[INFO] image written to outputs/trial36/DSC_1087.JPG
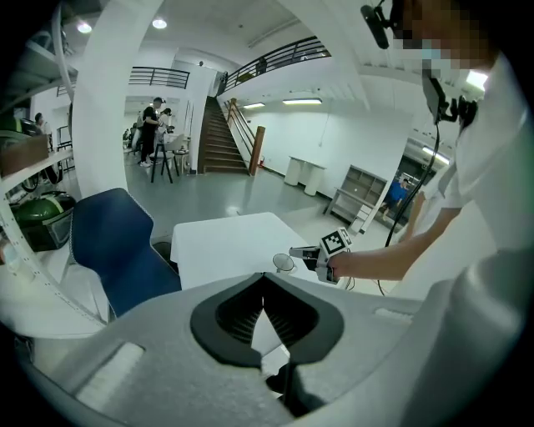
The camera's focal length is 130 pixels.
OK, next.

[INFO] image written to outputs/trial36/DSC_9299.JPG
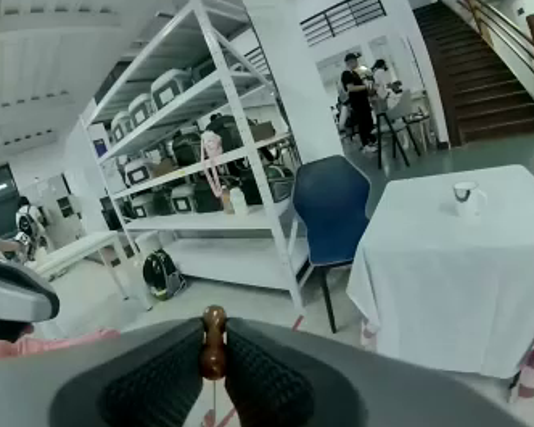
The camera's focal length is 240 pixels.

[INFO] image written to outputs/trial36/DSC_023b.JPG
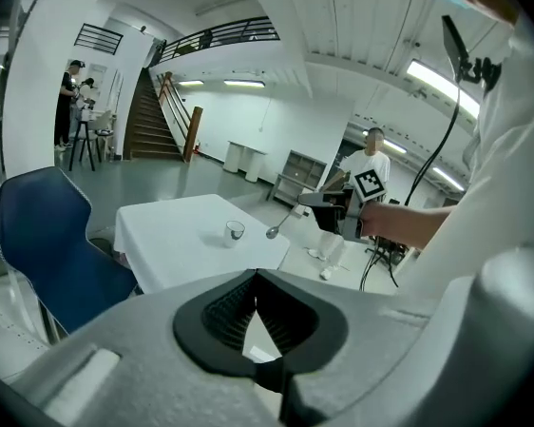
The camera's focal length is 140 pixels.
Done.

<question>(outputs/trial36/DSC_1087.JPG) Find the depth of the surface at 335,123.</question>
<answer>8 ft.</answer>
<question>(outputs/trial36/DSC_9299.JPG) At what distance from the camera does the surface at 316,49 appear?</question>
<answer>19 ft.</answer>
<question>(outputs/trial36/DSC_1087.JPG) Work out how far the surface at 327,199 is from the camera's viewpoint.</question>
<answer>10 ft.</answer>
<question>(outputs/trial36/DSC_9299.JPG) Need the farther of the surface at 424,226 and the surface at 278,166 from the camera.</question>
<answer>The surface at 278,166.</answer>
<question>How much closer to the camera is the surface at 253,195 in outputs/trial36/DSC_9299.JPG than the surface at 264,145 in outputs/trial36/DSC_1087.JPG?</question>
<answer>9 ft.</answer>
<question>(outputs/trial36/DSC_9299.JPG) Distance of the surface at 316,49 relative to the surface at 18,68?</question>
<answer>22 ft.</answer>
